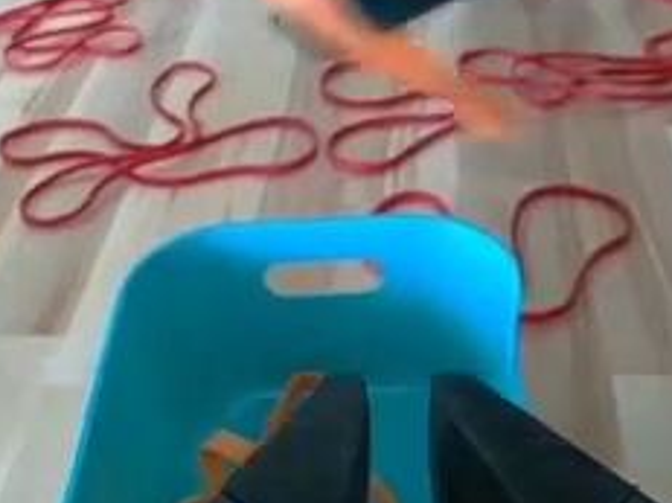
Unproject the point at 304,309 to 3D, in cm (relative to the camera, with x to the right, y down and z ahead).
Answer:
(-0.9, 1.6, 26.7)

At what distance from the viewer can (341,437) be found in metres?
0.086

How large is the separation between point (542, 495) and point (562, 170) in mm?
316

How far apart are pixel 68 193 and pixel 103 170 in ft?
0.065

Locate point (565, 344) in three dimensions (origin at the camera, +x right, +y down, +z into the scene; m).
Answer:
(0.073, 0.030, 0.302)

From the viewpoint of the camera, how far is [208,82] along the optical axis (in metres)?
0.445

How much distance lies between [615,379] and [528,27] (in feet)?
0.781

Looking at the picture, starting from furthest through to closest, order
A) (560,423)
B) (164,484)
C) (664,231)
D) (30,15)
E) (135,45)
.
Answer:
(30,15) → (135,45) → (664,231) → (560,423) → (164,484)

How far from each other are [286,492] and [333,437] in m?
0.013

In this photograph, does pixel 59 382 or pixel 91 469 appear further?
pixel 59 382

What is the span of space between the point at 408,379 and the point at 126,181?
0.168 metres

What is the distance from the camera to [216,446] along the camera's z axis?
0.268m

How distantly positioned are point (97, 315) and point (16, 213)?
0.252 ft

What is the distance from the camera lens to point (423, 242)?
24.8 centimetres

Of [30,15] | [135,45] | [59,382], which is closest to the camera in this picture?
[59,382]

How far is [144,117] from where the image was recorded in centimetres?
42.6

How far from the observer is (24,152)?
0.410m

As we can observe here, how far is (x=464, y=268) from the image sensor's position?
245mm

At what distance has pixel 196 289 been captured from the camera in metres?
0.262

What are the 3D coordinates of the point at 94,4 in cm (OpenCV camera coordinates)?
(-13.5, -13.8, 52.5)

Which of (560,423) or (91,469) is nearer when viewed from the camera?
(91,469)

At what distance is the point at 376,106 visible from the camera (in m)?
0.422

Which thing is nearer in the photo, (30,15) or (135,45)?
(135,45)
